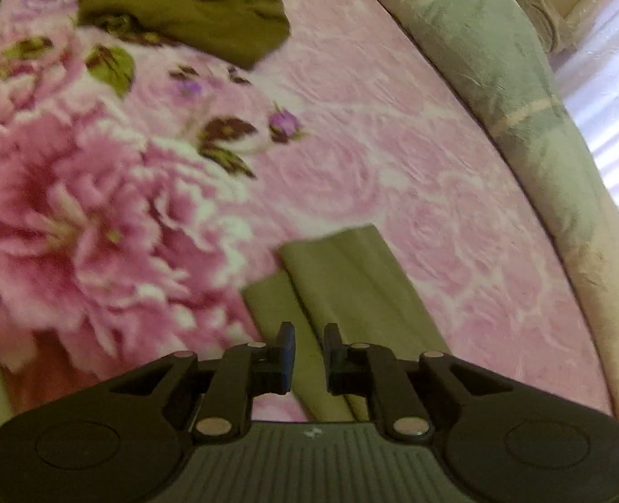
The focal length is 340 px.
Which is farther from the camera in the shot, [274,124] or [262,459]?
[274,124]

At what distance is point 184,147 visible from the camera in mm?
217

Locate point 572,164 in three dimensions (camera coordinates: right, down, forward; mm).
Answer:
(505, -167, 485)

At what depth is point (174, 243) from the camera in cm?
18.8

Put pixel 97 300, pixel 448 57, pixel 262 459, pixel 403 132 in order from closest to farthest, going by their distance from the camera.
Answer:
pixel 262 459 → pixel 97 300 → pixel 403 132 → pixel 448 57

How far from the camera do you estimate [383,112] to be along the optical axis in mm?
370

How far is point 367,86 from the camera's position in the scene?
1.257ft

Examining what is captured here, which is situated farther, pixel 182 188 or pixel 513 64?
pixel 513 64

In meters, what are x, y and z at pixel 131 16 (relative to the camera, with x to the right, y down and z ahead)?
(-0.162, -0.211, 0.216)

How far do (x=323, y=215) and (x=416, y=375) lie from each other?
0.180 metres

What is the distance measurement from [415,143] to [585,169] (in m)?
0.497

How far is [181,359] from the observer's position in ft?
0.293

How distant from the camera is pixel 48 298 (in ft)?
0.455

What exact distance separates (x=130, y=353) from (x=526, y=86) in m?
0.729

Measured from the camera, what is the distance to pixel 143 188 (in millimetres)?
190

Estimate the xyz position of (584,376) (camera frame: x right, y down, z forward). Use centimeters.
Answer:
(48.4, 22.3, 41.5)

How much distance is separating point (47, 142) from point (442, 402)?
253 mm

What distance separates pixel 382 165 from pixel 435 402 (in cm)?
28.0

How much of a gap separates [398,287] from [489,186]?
0.982 feet

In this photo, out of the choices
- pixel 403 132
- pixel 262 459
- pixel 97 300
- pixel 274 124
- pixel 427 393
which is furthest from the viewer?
pixel 403 132

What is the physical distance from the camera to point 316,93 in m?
0.323

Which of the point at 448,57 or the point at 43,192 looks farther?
the point at 448,57

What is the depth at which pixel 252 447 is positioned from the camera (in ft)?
0.179
